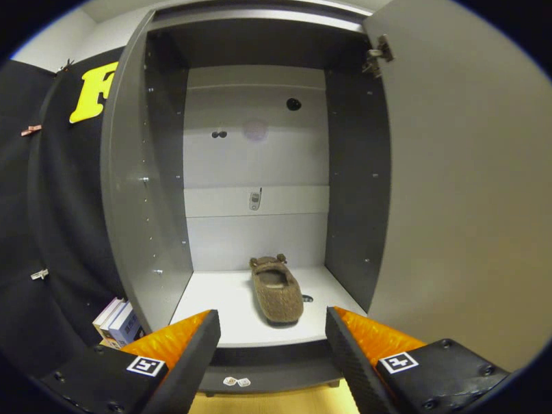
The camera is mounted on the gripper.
Question: Distance of the brown fuzzy shoe @ x=276, y=293 relative to the shoe cabinet @ x=142, y=189?
Answer: 26.3 centimeters

Question: Distance of pixel x=228, y=376 relative to the pale bottom shelf @ x=230, y=304?
Answer: 21.2 centimeters

Question: Distance of pixel x=354, y=185 relative to pixel x=409, y=272?
Answer: 21.6 centimeters

Question: Distance of pixel x=104, y=231 relative to pixel x=105, y=333?
Answer: 38.7 centimeters

Question: Distance of pixel x=291, y=129 relative to pixel x=312, y=339?
Answer: 49.2 centimeters

Question: Distance of the brown fuzzy shoe @ x=276, y=293 from camera < 10 centimeters?
Answer: no

Question: Pixel x=228, y=376 or the shoe cabinet @ x=142, y=189, which one's closer?
Answer: the shoe cabinet @ x=142, y=189

